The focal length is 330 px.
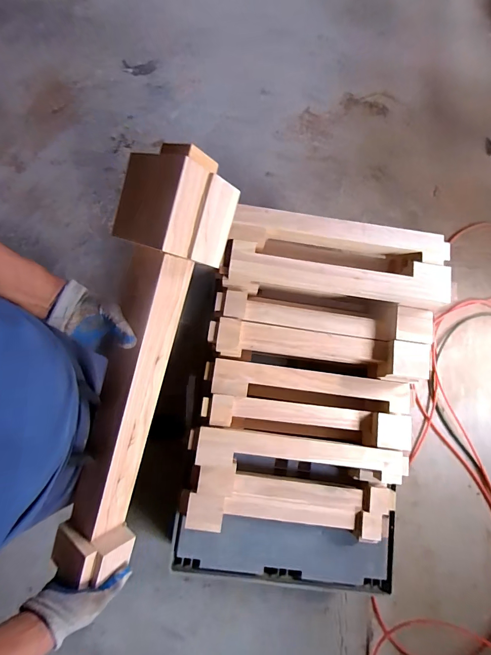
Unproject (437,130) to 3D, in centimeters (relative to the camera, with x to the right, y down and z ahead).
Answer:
(98.1, -100.9, 168.8)

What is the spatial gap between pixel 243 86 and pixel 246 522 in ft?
6.667

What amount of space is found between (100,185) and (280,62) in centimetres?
119.1

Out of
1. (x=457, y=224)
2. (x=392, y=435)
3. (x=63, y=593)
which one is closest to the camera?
(x=63, y=593)

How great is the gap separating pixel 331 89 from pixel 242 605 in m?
2.409

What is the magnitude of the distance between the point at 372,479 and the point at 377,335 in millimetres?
487

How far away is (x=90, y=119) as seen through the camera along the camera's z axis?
163.3 cm

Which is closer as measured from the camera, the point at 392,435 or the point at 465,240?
the point at 392,435

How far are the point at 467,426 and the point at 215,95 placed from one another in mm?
1982

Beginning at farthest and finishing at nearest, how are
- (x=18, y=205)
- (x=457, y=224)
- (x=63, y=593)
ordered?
(x=457, y=224) > (x=18, y=205) > (x=63, y=593)

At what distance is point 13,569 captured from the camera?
113.5 centimetres

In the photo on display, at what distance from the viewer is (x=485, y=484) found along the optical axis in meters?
1.355

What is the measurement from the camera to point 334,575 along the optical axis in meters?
1.119

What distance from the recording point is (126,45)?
178.3 centimetres

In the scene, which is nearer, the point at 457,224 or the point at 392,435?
the point at 392,435

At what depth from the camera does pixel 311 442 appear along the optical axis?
3.546 feet

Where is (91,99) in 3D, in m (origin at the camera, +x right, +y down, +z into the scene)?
(-0.764, -1.128, 1.635)

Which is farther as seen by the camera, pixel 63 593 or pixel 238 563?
pixel 238 563

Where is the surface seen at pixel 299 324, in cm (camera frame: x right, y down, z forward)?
(17.6, -0.9, 106.7)

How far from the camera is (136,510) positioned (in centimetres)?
122.0

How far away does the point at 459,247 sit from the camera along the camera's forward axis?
1.575 metres

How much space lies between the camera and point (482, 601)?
1.156 metres

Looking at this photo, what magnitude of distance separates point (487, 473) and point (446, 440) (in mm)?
211
